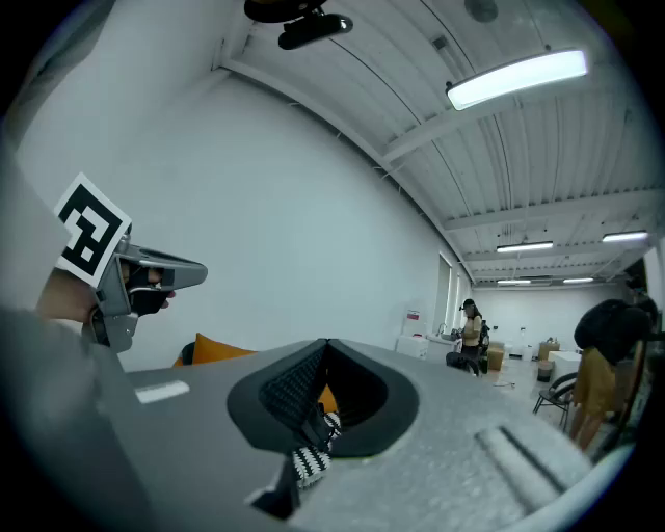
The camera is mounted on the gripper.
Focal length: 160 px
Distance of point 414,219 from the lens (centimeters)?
Depth: 209 centimeters.

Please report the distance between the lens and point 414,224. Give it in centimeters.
The camera is 208 centimeters from point 414,224.

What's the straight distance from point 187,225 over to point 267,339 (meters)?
It comes to 0.86 meters.

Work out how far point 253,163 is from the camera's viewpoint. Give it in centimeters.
Around 94 centimeters.

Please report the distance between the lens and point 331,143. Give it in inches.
The camera is 53 inches from point 331,143.

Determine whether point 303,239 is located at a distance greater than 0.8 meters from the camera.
Yes

